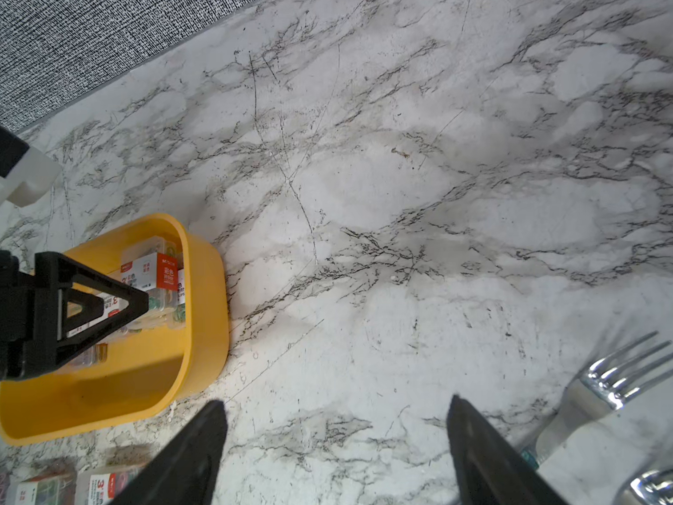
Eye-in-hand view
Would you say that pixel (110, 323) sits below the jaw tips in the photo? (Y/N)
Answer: N.
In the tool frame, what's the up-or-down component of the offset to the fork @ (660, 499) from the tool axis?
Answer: A correction of 0.11 m down.
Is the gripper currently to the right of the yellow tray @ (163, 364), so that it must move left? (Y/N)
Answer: Y.
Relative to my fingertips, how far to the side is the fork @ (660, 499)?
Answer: It comes to 0.19 m to the right.
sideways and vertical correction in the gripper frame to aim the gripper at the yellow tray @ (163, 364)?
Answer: It's 0.18 m to the left and 0.15 m down in the gripper's frame.
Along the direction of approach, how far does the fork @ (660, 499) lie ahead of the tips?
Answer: 0.03 m.
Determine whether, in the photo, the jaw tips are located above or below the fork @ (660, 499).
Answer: In the photo, the jaw tips are above the fork @ (660, 499).
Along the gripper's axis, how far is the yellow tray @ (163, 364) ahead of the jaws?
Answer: Approximately 0.17 m.
